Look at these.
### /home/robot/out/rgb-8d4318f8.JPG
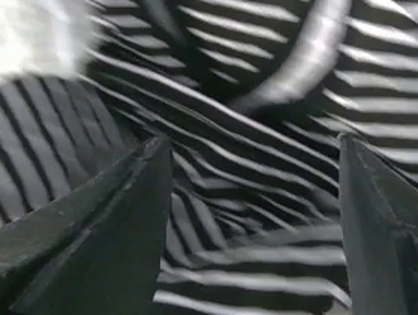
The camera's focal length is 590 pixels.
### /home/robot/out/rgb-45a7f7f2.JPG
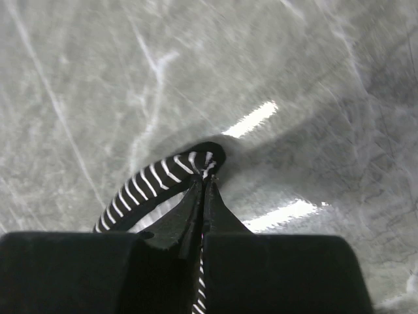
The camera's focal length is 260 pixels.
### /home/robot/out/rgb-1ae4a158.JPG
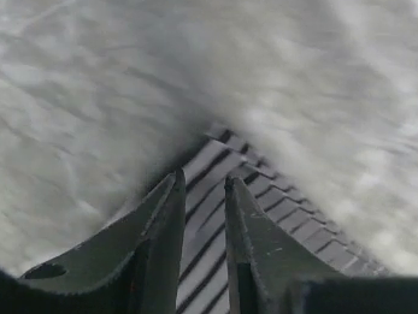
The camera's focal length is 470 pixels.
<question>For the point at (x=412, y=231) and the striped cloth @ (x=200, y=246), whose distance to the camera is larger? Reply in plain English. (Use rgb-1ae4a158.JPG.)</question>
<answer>It's the point at (x=412, y=231).</answer>
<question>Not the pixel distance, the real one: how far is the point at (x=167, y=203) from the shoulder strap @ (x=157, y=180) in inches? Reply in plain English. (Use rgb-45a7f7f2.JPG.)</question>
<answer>0.9 inches or so.</answer>
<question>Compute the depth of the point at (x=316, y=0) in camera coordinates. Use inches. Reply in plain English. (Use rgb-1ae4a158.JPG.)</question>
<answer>About 6.3 inches from the camera.</answer>
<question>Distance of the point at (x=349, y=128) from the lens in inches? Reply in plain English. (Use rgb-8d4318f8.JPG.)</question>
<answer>The point at (x=349, y=128) sits about 8.8 inches away.</answer>
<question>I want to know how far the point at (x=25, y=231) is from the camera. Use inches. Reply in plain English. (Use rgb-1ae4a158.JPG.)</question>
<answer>The depth is 6.7 inches.</answer>
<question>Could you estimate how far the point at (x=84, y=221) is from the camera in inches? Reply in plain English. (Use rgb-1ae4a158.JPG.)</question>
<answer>The point at (x=84, y=221) sits about 6.9 inches away.</answer>
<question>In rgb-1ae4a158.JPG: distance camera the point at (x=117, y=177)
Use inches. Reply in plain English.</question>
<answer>Somewhere near 6.7 inches.</answer>
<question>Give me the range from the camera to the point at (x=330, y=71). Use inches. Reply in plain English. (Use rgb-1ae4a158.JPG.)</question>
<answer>The camera is 6.9 inches from the point at (x=330, y=71).</answer>
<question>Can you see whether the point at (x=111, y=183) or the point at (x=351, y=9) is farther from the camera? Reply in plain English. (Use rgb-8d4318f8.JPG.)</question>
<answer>The point at (x=351, y=9) is the more distant one.</answer>
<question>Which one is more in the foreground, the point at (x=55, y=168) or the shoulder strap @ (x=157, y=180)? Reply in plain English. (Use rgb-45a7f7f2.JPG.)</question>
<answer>The shoulder strap @ (x=157, y=180) sits closer.</answer>
